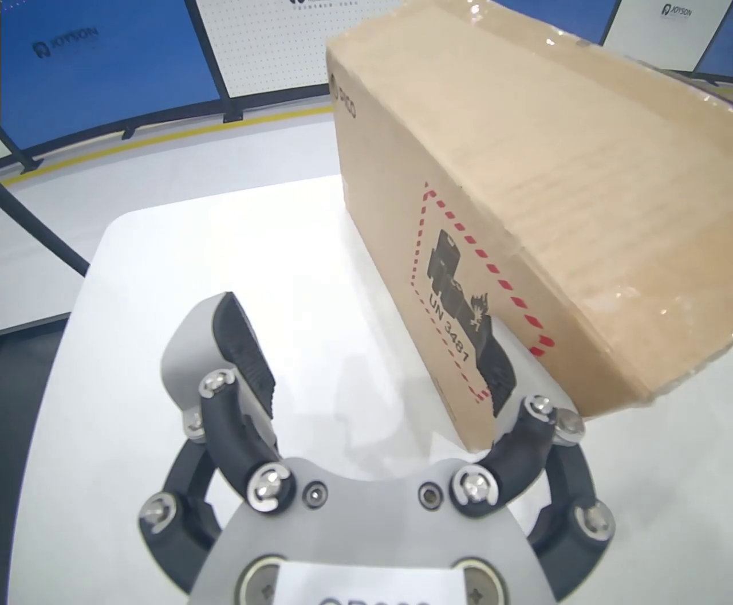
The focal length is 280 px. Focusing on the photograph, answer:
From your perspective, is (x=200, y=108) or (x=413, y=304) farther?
(x=200, y=108)

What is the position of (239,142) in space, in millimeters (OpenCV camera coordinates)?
(-849, -1020, 1683)

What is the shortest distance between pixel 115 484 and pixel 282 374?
146mm

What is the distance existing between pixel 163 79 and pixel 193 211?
207.3 centimetres

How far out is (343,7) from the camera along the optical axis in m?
1.564

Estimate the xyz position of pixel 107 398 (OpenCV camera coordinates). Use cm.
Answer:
(-23.3, 8.3, 22.5)

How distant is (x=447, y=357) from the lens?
180 millimetres

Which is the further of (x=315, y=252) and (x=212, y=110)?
(x=212, y=110)

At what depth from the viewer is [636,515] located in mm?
172

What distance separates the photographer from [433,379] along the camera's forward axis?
0.736 ft

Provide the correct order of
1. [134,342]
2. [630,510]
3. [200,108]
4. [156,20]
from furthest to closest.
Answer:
[200,108] > [156,20] > [134,342] > [630,510]

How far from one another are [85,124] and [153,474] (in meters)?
2.579

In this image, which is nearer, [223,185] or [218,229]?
[218,229]

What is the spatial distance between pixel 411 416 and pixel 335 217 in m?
0.241

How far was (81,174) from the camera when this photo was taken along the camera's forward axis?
1542 millimetres

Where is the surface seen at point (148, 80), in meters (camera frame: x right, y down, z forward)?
(-1.397, -1.384, 1.559)

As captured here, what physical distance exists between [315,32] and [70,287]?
1970 mm

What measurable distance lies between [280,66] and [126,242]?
207.0 cm

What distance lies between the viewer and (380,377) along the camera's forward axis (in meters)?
0.232

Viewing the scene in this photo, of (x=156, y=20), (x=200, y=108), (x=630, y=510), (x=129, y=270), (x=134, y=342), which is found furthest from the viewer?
(x=200, y=108)

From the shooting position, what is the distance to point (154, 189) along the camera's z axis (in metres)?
1.429

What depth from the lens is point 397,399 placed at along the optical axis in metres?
0.222

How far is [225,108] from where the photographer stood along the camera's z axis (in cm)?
181.8
